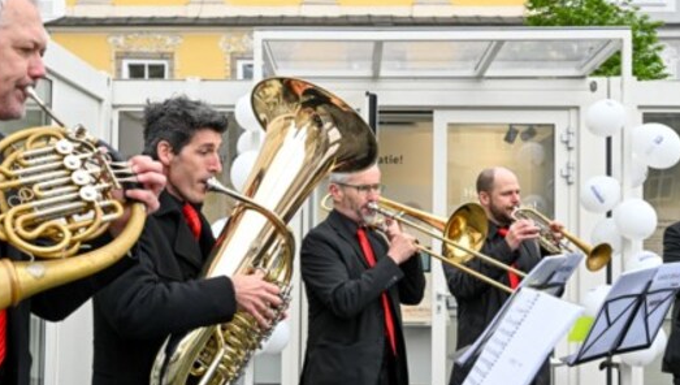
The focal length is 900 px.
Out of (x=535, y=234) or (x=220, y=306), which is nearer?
(x=220, y=306)

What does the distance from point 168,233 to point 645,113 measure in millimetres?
5489

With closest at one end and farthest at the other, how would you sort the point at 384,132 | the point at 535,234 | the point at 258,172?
the point at 258,172 → the point at 535,234 → the point at 384,132

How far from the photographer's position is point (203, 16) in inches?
1060

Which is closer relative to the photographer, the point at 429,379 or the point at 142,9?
the point at 429,379

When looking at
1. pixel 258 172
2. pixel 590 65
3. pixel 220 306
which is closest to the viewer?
pixel 220 306

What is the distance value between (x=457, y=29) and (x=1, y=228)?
5.04 m

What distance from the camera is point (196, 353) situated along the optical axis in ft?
9.18

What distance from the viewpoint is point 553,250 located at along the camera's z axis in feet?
17.0

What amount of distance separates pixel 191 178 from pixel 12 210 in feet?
3.97

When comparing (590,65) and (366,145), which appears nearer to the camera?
(366,145)

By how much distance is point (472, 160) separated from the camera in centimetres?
754

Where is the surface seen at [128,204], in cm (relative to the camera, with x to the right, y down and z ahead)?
(-48, 3, 202)

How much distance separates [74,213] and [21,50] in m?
0.45

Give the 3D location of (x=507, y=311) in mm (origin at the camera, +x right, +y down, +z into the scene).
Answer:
(590, 419, 3183)

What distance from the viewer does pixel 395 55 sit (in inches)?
273

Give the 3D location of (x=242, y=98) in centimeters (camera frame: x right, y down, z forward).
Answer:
(-75, -73, 695)

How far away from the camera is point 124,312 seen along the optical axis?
2535mm

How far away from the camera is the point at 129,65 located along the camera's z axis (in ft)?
88.5

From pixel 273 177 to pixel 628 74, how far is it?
453 cm

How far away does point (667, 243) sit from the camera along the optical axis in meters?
5.11

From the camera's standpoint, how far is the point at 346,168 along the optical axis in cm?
376

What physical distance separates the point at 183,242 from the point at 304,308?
14.9 feet
